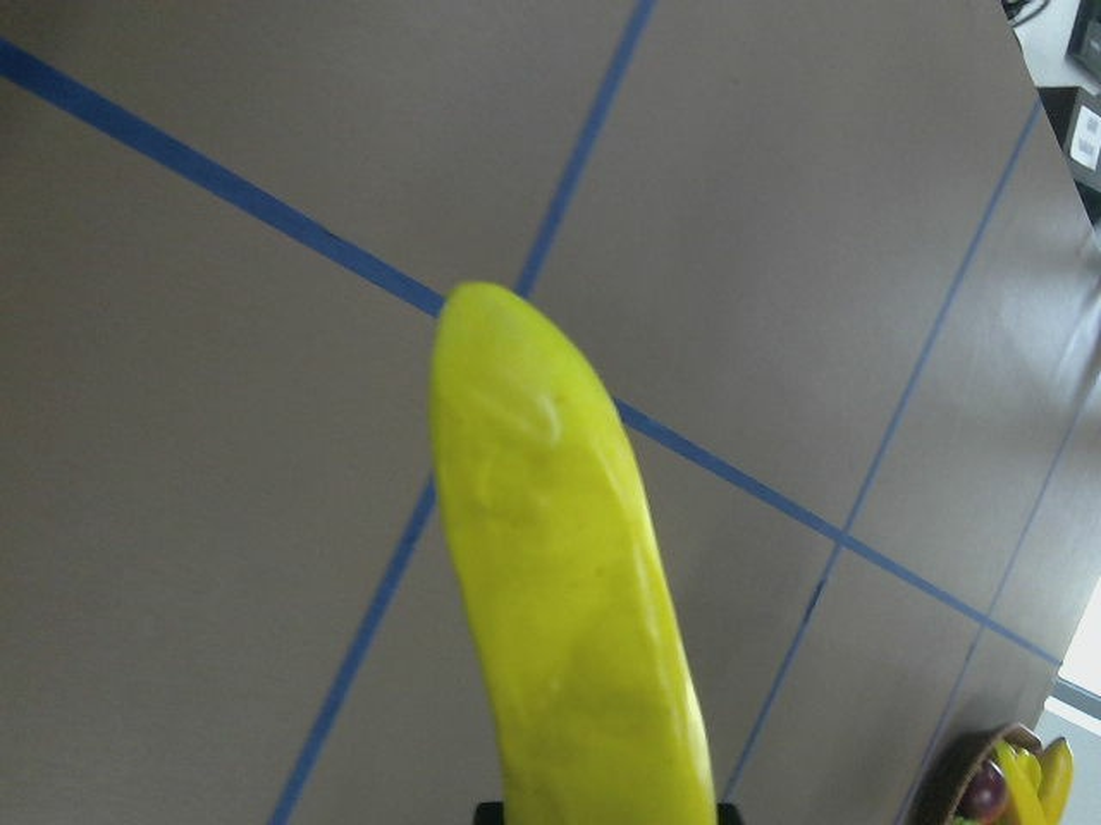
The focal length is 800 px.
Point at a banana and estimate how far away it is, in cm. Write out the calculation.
Position in the image: (602, 743)
Edge pixels: (459, 582), (654, 540)
Span in pixels = sqrt((654 - 459)^2 + (582 - 540)^2) = 199 px
True span ≈ 3.8 cm
Distance = focal length * true span / span in pixels = 800 * 3.8 / 199 = 15.3 cm
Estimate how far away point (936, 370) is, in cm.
67.1
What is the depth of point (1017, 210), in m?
0.686
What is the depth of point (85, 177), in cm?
26.0
